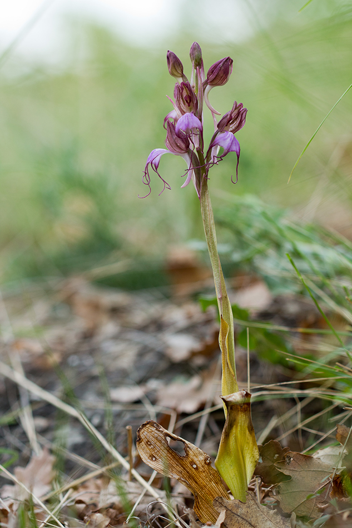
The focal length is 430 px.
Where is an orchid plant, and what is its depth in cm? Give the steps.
Location: (196, 172)
Edges: (192, 45), (242, 499)
Apparent span = √((242 − 192)² + (499 − 45)²) = 457 px
Physical span ≈ 24.8 cm
Distance from the camera = focal length × physical span ÷ apparent span = 430 × 24.8 ÷ 457 = 23.3 cm
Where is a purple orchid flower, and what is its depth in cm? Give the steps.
Location: (192, 121)
Edges: (186, 185), (199, 45)
Apparent span = √((199 − 186)² + (185 − 45)²) = 141 px
Physical span ≈ 7.7 cm
Distance from the camera = focal length × physical span ÷ apparent span = 430 × 7.7 ÷ 141 = 23.5 cm
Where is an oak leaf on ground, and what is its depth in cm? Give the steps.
Location: (302, 483)
Edges: (297, 514), (306, 454)
Apparent span = √((306 − 297)² + (514 − 454)²) = 61 px
Physical span ≈ 3.5 cm
Distance from the camera = focal length × physical span ÷ apparent span = 430 × 3.5 ÷ 61 = 24.7 cm
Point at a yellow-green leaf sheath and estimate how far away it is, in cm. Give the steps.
Location: (237, 445)
Edges: (237, 498), (239, 390)
Apparent span = √((239 − 237)² + (498 − 390)²) = 108 px
Physical span ≈ 5.8 cm
Distance from the camera = focal length × physical span ÷ apparent span = 430 × 5.8 ÷ 108 = 23.1 cm
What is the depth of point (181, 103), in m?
0.229
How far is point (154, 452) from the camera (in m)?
0.244
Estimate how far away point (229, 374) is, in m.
0.229
